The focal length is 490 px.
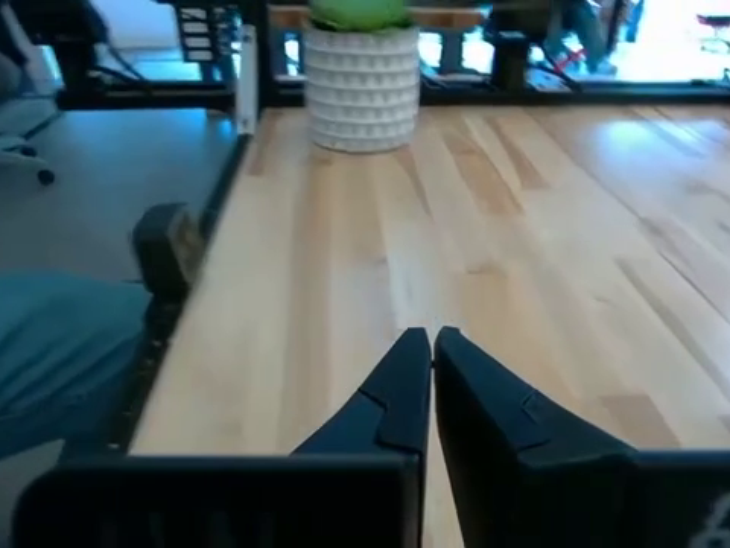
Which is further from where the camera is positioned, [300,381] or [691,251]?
[691,251]

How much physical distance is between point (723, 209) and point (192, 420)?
1.658ft

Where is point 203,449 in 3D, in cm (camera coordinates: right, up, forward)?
(-8.1, -8.9, 25.2)

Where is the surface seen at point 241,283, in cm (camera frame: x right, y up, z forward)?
(-9.1, -0.7, 37.1)

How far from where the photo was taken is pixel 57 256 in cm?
182.0

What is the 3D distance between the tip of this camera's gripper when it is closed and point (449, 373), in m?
0.024

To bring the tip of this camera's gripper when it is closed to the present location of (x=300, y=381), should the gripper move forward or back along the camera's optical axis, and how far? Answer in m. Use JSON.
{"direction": "forward", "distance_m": 0.182}

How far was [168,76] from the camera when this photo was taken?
2.358 feet

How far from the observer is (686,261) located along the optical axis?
0.390 m

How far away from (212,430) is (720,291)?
0.367 meters

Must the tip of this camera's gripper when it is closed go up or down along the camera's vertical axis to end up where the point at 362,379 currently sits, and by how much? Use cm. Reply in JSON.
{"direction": "down", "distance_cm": 4.3}

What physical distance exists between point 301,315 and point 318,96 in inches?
12.57

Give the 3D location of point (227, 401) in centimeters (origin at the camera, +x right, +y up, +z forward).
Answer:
(-7.6, -7.1, 27.9)

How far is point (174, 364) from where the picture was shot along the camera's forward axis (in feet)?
0.990

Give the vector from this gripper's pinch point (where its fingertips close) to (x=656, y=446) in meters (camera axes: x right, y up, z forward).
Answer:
(0.136, -0.071, 0.139)

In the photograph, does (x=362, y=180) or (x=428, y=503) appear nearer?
(x=428, y=503)

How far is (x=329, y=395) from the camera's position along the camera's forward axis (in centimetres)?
28.1

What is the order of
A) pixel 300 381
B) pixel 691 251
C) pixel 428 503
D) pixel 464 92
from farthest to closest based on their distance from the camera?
pixel 464 92 → pixel 691 251 → pixel 300 381 → pixel 428 503

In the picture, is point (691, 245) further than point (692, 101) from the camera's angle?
No

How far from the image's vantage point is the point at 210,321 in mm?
335

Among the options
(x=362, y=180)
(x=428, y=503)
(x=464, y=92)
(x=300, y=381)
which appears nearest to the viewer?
(x=428, y=503)

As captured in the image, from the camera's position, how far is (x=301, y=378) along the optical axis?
11.50 inches

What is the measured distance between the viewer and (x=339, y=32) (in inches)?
20.16

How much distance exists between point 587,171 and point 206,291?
42.3 centimetres

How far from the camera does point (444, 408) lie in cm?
9.0

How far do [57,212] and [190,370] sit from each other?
85.46 inches

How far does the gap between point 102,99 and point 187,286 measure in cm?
49.8
